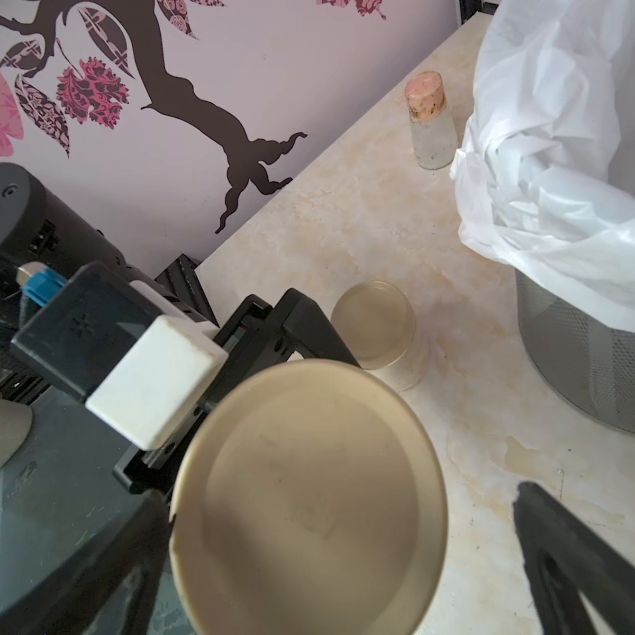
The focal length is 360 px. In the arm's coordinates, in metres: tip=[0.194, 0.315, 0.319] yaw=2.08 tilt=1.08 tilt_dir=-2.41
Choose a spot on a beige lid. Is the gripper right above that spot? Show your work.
Beige lid: at (309, 499)
Where the gripper would land: (362, 513)
Offset right in the image ≈ -0.015 m
Offset up in the image ≈ 0.002 m
Image right, in the arm's axes = (cos(yaw), sin(yaw)) = (cos(2.08), sin(2.08)) = (-0.487, 0.873)
Image up, in the arm's axes = (-sin(yaw), cos(yaw)) = (-0.873, -0.487)
Move = offset right × image right + offset up × image up = -0.015 × (-0.487, 0.873) + 0.002 × (-0.873, -0.487) = (0.006, -0.014) m
Goal = tip + move = (0.194, 0.315) + (0.006, -0.014) = (0.200, 0.301) m
Distance to move = √(0.006² + (-0.014)²) = 0.015 m
Lined up (within 0.02 m)? 0.015 < 0.02, so yes
